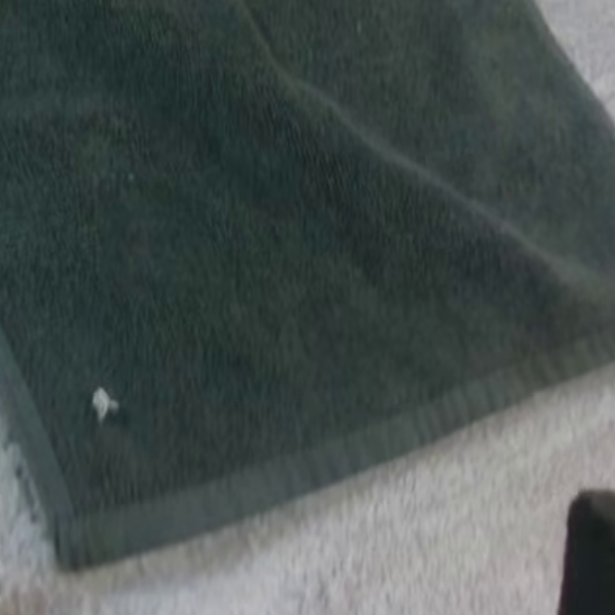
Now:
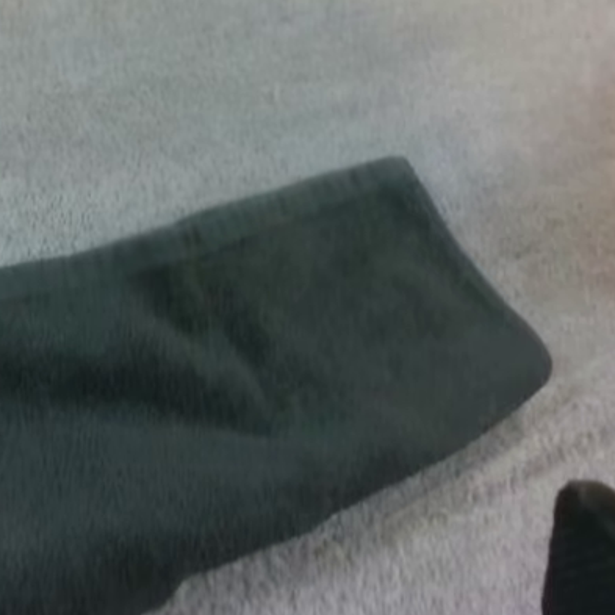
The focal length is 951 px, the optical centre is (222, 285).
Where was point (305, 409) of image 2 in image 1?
[309, 55]
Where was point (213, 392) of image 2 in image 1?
[201, 23]
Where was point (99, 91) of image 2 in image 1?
out of view
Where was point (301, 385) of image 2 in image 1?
[304, 30]
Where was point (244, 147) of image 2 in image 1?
out of view
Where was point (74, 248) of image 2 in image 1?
out of view
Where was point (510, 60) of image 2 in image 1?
out of view
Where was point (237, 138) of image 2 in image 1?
out of view
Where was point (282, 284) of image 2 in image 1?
out of view
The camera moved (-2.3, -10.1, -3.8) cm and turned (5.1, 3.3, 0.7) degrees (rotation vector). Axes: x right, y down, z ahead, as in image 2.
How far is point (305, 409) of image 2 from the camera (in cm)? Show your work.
In image 1: (309, 55)
Lens distortion: small
Without the rotation = (309, 55) rotated by (-5.1, -3.3, -0.7) degrees = (251, 143)
Parallax in y = 143 - 409 = -266 px
Pixels from centre = 143 - 285 = -142 px
Depth = (focal length * move down - pixels from centre * move ahead) / parallax = (951 * (-10.1) - (-142) * (-3.8)) / (-266) = (-9605.1 - 539.6) / (-266) = -10144.7 / (-266) = 38.1 cm
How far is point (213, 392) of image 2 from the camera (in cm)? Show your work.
In image 1: (201, 23)
Lens distortion: small
Without the rotation = (201, 23) rotated by (-5.1, -3.3, -0.7) degrees = (144, 112)
Parallax in y = 112 - 392 = -280 px
Pixels from centre = 112 - 285 = -173 px
Depth = (focal length * move down - pixels from centre * move ahead) / parallax = (951 * (-10.1) - (-173) * (-3.8)) / (-280) = (-9605.1 - 657.4) / (-280) = -10262.5 / (-280) = 36.7 cm
